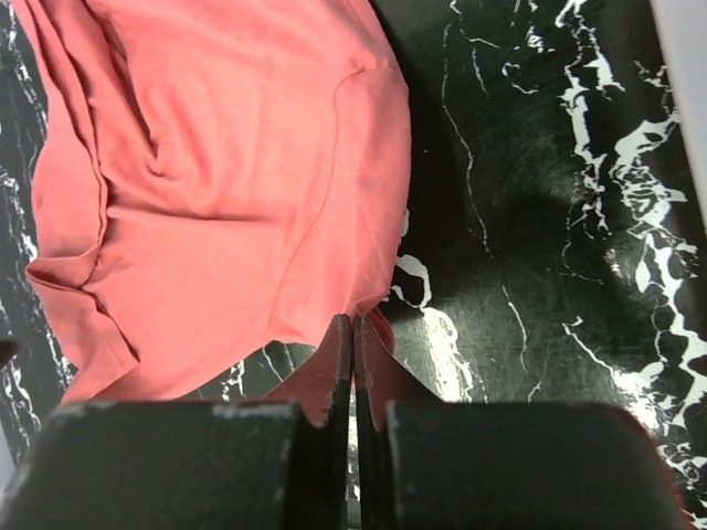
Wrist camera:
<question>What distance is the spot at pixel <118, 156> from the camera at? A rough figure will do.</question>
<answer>37 cm</answer>
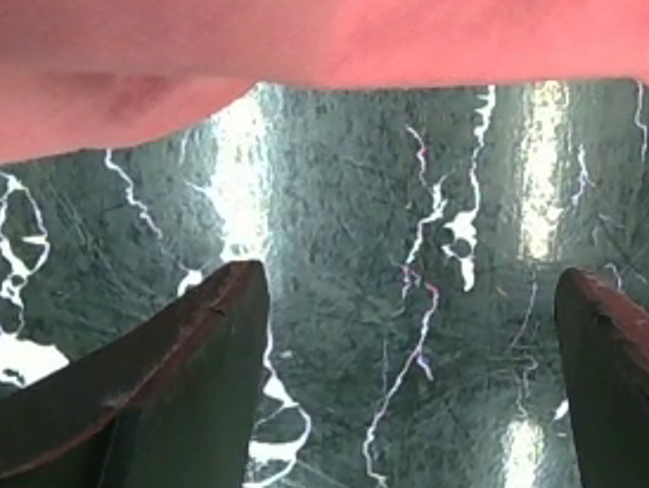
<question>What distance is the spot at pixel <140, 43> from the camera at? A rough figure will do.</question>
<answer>20 cm</answer>
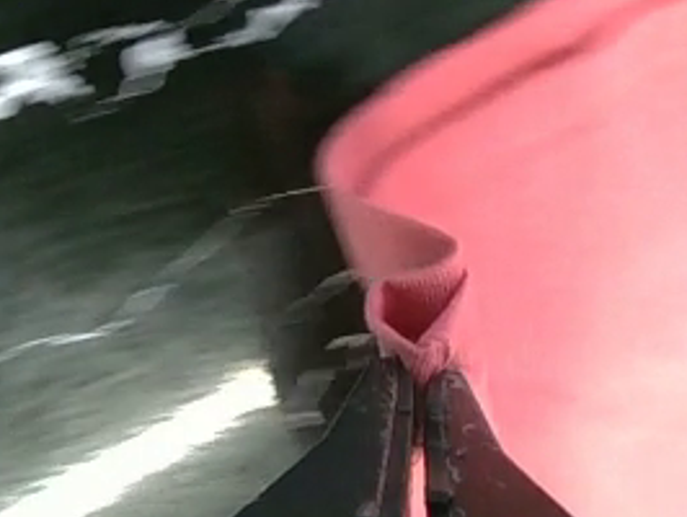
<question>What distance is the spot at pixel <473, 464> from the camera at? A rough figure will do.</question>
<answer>10 cm</answer>
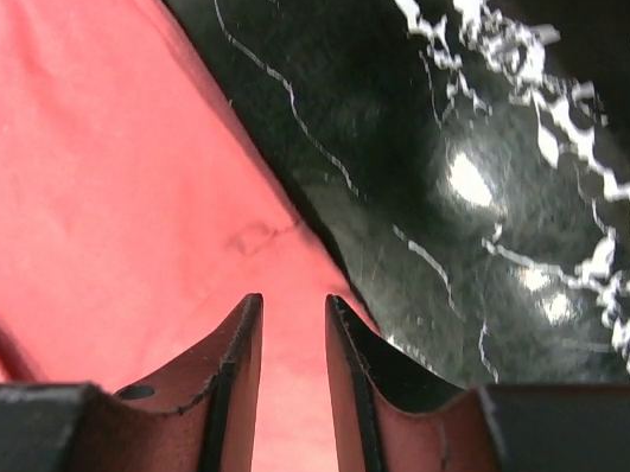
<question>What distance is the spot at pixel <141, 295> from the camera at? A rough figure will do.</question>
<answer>24 cm</answer>
